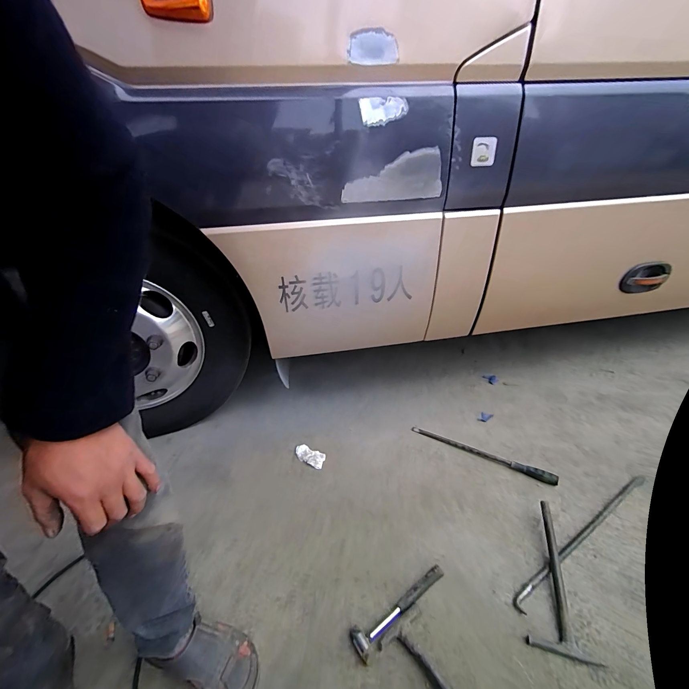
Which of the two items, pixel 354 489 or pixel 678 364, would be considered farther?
pixel 678 364

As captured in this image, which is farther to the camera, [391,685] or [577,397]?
[577,397]

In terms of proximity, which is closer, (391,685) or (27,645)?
(27,645)

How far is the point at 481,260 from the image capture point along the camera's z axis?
957 mm

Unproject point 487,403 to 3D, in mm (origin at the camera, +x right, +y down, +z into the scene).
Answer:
(549, 227, 1212)

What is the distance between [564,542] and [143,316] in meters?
1.248

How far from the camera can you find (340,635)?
0.640m

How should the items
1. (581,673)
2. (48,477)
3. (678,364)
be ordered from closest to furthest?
(48,477), (581,673), (678,364)

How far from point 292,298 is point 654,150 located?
5.657ft

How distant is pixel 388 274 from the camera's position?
89.8cm

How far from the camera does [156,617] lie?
525 mm

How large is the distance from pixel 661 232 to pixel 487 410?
0.766 metres

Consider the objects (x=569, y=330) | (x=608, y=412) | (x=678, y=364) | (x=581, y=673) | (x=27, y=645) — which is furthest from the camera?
(x=569, y=330)

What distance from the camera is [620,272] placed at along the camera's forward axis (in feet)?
3.363

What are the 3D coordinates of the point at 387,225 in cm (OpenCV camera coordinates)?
(11.4, -31.4, 83.7)

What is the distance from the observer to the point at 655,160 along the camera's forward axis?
139.7 cm

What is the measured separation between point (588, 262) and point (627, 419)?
0.572 metres

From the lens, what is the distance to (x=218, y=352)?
1031 mm

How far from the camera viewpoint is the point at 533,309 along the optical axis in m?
1.061

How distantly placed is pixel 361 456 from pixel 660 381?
1272 millimetres

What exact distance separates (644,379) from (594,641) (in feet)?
3.595

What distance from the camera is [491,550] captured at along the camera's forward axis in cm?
76.3

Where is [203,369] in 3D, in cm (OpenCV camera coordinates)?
(-46.6, 8.2, 104.4)
